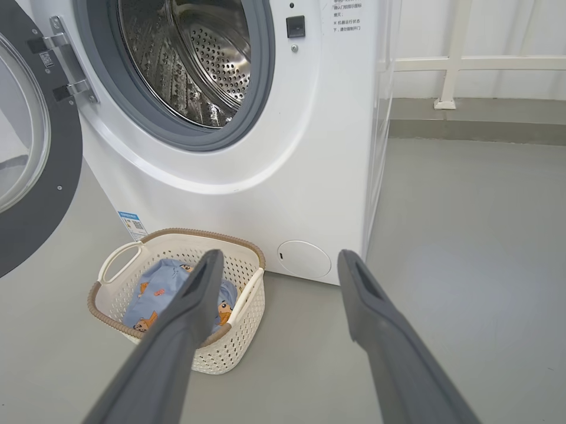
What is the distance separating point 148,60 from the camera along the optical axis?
530 millimetres

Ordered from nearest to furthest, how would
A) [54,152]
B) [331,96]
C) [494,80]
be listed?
[331,96] → [54,152] → [494,80]

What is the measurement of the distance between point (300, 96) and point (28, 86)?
1.338 ft

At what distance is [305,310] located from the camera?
1.853 ft

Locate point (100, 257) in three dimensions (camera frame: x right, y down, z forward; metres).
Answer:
(-0.486, 0.120, 0.761)

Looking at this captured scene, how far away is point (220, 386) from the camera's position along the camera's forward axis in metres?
0.468

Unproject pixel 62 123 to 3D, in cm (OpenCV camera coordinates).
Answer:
(-36.6, -14.7, 46.5)

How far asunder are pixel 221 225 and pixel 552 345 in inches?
23.05

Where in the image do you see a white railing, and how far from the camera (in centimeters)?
(453, 58), 95.9 centimeters

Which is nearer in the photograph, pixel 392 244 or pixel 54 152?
pixel 54 152

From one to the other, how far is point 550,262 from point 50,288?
1105 mm

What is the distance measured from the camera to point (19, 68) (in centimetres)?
39.9

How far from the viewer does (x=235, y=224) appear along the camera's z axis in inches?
22.31

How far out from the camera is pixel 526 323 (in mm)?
497

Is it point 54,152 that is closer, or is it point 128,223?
point 54,152

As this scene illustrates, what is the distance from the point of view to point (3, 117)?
0.400m

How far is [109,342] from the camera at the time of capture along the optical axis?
556 millimetres

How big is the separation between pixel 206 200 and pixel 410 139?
83.3 centimetres
